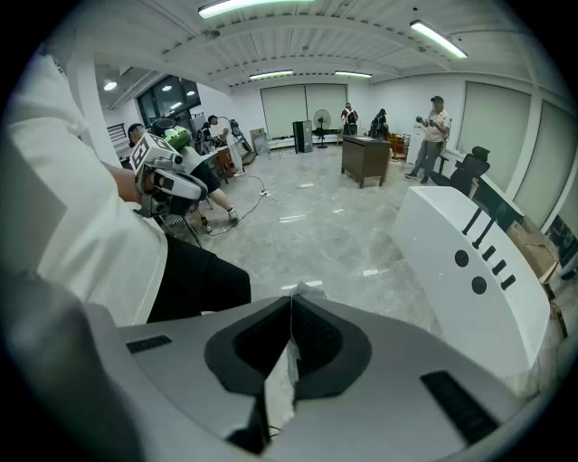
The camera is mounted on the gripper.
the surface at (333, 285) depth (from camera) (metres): 0.99
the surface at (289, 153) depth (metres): 4.31
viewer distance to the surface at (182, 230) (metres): 1.86
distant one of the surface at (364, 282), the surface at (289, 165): surface at (289, 165)
